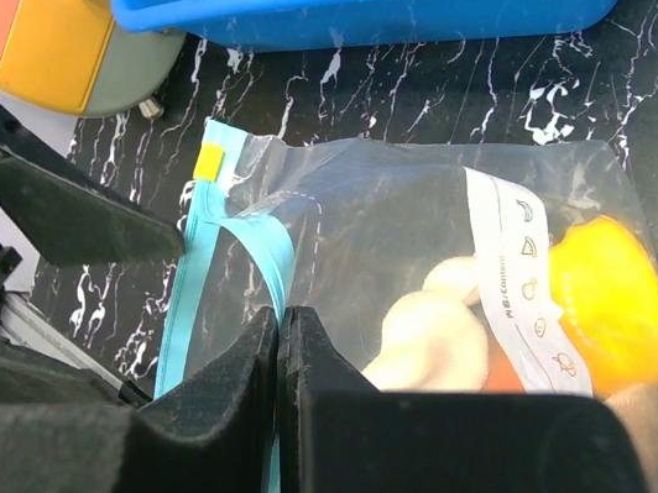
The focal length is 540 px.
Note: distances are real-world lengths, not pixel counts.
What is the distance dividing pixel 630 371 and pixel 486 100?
20.3cm

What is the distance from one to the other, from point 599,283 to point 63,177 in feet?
0.81

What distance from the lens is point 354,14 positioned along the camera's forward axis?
35.8 cm

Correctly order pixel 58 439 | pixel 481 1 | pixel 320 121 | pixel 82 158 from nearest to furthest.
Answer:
1. pixel 58 439
2. pixel 481 1
3. pixel 320 121
4. pixel 82 158

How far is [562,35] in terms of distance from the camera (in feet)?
1.17

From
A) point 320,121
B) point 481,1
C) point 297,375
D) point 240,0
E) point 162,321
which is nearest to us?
point 297,375

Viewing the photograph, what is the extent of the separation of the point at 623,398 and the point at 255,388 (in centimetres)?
23.7

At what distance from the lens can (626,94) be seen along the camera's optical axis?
0.33m

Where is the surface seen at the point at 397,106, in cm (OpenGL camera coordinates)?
(5.3, 10.8, -41.9)

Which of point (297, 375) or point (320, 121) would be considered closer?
point (297, 375)

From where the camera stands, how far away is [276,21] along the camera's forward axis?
1.291 ft

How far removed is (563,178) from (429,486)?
1.141 feet

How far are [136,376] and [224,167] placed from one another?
405 millimetres

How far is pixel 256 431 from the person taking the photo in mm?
96

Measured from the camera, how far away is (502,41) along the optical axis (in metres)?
0.38

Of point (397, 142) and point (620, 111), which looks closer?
point (620, 111)

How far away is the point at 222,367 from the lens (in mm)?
100

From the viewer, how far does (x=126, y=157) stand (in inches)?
23.83

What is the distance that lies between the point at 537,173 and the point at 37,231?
29.1cm

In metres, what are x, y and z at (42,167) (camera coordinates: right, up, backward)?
(-0.110, 0.030, -0.202)

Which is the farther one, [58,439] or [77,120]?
[77,120]

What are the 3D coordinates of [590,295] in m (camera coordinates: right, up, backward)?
(0.128, -0.024, -0.266)

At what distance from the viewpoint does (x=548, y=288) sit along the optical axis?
0.892 feet
